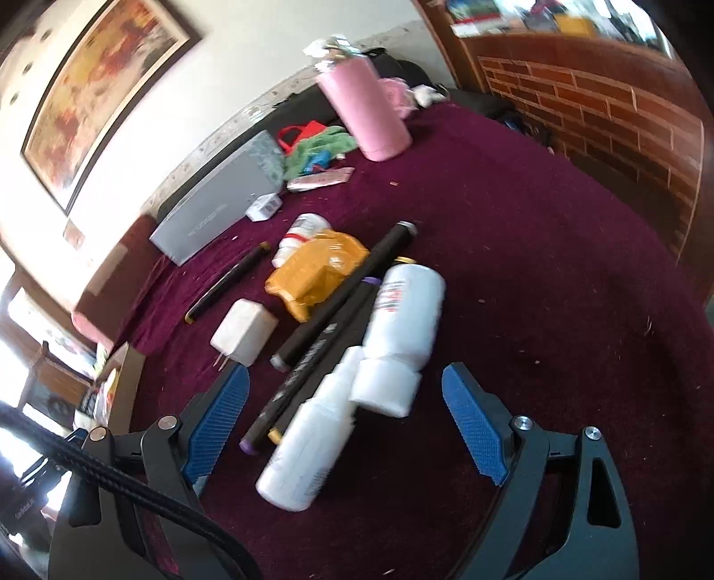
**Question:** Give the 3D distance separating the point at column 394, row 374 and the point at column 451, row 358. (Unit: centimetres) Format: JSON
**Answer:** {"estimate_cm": 3.6}

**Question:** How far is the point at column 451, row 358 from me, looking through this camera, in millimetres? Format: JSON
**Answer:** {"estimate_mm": 130}

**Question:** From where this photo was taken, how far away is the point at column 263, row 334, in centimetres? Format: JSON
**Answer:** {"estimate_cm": 21.0}

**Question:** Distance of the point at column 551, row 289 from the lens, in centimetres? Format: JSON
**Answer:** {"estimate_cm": 11.8}

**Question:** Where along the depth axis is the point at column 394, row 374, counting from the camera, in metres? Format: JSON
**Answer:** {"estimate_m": 0.116}

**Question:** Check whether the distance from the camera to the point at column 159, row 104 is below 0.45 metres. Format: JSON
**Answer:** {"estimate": false}

